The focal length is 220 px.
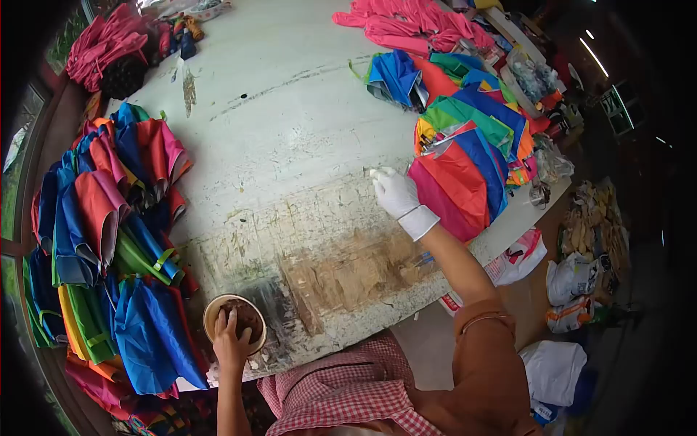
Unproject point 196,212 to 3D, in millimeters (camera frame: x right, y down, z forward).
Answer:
(-379, -31, 494)

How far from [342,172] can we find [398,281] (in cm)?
32.0

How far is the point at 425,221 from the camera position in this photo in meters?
0.392

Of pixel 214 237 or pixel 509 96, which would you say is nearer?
pixel 214 237

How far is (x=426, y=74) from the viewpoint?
0.626 meters

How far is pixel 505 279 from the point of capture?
1178mm

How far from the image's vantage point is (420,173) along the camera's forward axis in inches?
23.43

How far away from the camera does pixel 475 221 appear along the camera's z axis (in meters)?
0.554

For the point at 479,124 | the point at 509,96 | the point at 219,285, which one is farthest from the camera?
the point at 509,96

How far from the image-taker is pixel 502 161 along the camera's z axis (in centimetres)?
54.0

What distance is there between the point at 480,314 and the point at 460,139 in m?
0.472

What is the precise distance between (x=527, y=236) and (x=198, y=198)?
1605mm

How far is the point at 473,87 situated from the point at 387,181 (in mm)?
673

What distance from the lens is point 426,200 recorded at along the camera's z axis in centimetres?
59.3

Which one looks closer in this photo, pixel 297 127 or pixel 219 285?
pixel 219 285

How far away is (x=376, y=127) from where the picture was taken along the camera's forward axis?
2.049 feet

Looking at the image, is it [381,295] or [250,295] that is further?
[381,295]

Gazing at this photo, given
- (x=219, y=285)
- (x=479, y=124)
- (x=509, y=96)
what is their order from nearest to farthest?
(x=219, y=285), (x=479, y=124), (x=509, y=96)

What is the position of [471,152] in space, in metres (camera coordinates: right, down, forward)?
(0.357, -0.197, 0.517)

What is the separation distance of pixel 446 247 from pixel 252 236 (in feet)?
1.410

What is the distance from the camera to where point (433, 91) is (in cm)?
63.1

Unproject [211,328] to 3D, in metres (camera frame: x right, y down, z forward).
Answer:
(-0.291, 0.235, 0.399)

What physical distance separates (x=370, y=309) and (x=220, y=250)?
40.1 centimetres
